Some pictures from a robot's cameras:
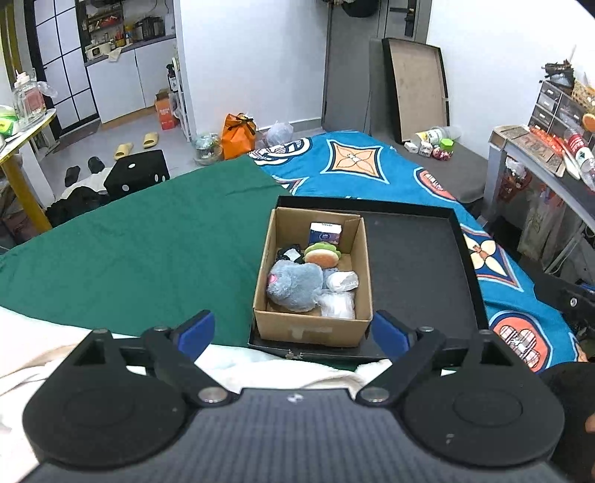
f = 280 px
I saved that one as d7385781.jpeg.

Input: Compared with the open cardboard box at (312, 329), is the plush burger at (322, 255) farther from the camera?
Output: Yep
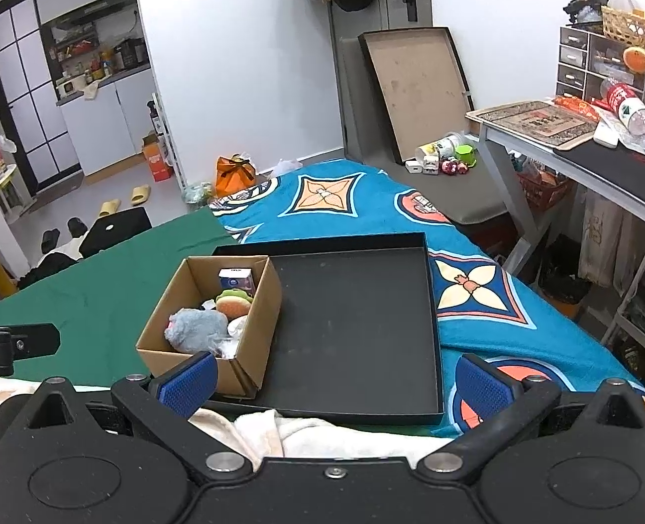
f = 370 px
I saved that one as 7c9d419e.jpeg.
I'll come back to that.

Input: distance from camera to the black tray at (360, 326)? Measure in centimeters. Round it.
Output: Approximately 53 cm
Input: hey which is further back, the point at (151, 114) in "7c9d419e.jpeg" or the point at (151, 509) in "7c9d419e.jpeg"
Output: The point at (151, 114) in "7c9d419e.jpeg"
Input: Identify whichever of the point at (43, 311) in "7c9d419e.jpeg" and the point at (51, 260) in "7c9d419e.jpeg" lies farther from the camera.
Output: The point at (51, 260) in "7c9d419e.jpeg"
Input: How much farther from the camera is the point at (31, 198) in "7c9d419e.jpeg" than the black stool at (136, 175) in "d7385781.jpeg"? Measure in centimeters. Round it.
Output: 145 cm
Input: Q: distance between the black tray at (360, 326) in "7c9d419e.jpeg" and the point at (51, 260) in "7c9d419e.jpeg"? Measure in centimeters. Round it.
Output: Approximately 142 cm
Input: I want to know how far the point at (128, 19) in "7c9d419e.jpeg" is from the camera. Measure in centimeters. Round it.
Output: Approximately 223 cm
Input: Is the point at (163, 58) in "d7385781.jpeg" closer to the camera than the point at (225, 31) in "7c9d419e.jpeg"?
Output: Nope
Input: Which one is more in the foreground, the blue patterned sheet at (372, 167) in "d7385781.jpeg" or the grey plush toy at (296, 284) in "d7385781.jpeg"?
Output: The grey plush toy
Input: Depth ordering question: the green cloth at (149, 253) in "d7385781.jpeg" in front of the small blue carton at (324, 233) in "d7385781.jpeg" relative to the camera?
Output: Nope
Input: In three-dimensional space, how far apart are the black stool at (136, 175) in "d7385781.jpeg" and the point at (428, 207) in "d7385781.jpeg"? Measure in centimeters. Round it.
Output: Approximately 117 cm
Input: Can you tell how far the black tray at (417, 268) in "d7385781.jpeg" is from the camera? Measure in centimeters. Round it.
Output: Approximately 48 cm
